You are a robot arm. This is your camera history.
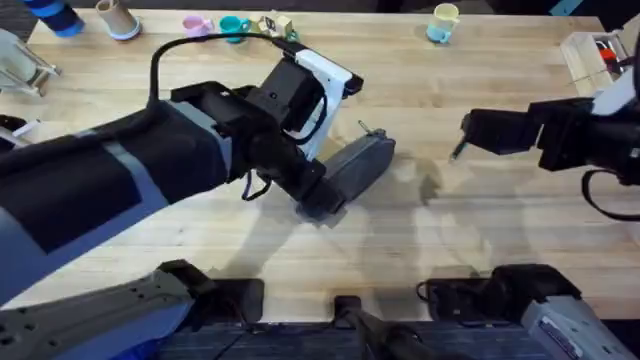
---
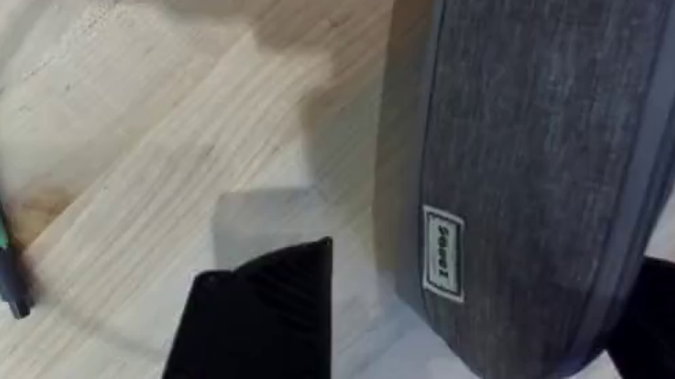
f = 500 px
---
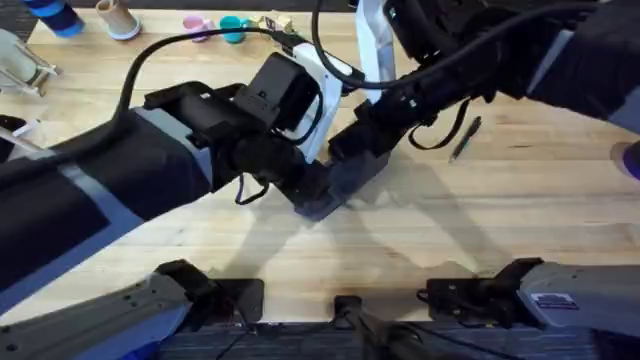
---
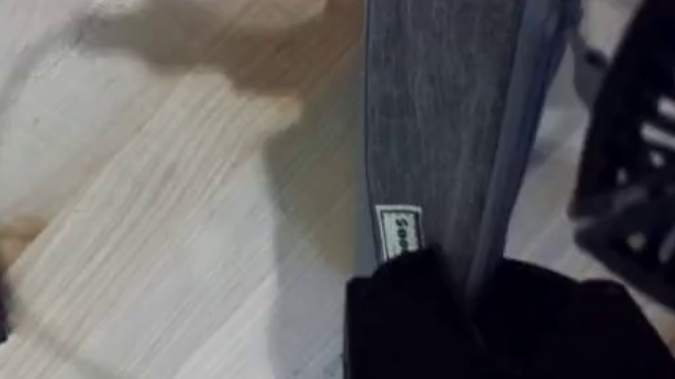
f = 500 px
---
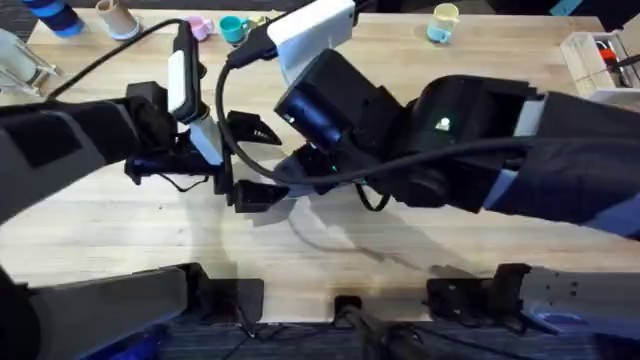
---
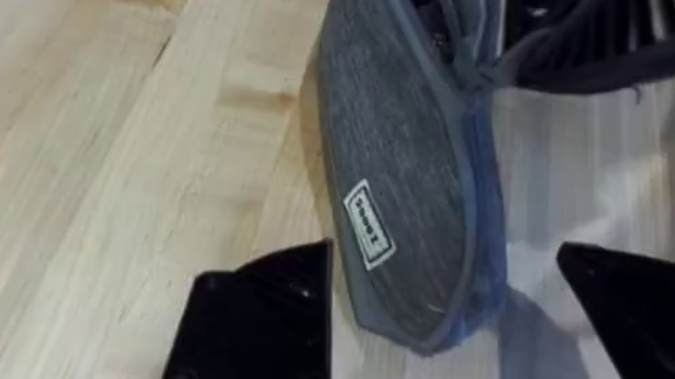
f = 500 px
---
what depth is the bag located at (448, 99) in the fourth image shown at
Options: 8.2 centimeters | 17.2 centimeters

17.2 centimeters

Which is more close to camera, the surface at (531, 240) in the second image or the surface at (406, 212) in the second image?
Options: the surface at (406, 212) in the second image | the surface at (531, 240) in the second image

the surface at (531, 240) in the second image

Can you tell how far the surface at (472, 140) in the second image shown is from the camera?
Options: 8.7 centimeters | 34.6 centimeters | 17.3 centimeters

17.3 centimeters

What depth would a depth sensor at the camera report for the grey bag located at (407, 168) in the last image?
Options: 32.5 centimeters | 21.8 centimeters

21.8 centimeters

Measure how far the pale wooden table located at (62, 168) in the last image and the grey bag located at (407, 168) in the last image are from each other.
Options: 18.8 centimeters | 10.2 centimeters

18.8 centimeters

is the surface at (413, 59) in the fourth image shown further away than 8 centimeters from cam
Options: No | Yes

Yes

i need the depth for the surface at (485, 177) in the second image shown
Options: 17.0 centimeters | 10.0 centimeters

17.0 centimeters

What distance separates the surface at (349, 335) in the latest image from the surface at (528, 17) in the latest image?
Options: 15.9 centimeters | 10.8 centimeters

15.9 centimeters

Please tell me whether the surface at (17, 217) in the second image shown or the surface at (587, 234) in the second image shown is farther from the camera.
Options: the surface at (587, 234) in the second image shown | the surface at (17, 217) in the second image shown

the surface at (17, 217) in the second image shown

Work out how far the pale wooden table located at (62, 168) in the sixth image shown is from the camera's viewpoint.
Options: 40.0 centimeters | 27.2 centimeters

27.2 centimeters

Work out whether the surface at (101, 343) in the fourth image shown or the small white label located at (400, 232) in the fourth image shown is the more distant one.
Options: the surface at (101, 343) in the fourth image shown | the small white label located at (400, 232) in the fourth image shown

the surface at (101, 343) in the fourth image shown

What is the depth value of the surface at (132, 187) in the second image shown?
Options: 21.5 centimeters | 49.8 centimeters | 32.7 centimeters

21.5 centimeters

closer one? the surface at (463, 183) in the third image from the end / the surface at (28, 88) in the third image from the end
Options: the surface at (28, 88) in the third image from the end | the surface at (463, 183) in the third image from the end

the surface at (463, 183) in the third image from the end

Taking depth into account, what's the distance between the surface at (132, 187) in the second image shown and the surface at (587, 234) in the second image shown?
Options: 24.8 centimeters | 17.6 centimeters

17.6 centimeters

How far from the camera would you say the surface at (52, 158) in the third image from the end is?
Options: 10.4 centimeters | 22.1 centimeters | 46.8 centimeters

22.1 centimeters

